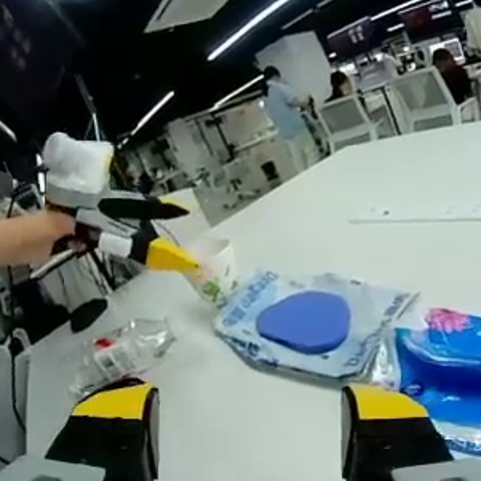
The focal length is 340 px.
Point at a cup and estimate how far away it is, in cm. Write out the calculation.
Position in the image: (216, 280)
Edges: (186, 276), (235, 267)
Apparent span = sqrt((235 - 186)**2 + (276 - 267)**2) = 50 px
True span ~ 6.0 cm
Depth = focal length * true span / apparent span = 340 * 6.0 / 50 = 40.8 cm
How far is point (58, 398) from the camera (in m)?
0.380
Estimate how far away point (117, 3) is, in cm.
255.4
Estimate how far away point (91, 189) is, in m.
0.318
